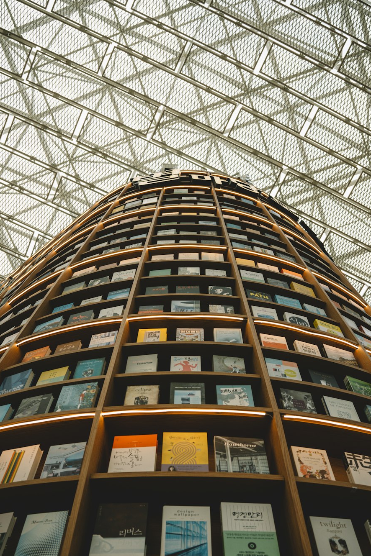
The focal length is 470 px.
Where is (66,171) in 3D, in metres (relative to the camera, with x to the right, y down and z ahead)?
(-3.64, -3.26, 14.40)

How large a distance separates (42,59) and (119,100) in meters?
2.23

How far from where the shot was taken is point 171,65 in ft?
39.9

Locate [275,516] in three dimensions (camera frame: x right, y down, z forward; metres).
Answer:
(0.53, 1.41, 2.76)

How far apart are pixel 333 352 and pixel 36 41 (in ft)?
38.4

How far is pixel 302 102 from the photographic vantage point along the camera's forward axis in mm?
12334

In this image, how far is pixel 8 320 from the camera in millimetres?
5448

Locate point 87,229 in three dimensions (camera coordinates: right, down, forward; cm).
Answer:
(-165, -81, 790)

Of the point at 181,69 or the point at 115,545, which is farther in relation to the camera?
the point at 181,69

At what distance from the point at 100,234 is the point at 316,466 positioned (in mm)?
5131

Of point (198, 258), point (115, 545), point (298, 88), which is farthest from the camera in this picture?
point (298, 88)

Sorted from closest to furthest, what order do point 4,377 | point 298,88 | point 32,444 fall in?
point 32,444
point 4,377
point 298,88

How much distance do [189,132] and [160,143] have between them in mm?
874

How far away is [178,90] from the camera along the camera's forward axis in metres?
12.6

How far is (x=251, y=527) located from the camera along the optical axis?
257 cm

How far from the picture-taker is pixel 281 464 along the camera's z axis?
2716 mm

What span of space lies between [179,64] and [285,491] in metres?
11.6

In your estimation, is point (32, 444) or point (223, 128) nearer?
point (32, 444)

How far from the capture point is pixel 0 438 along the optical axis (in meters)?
3.19

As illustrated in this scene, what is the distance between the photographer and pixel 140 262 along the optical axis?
16.9 ft

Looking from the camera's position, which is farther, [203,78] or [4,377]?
[203,78]

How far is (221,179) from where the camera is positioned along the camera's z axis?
31.7ft

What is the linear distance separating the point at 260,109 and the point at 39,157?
672cm
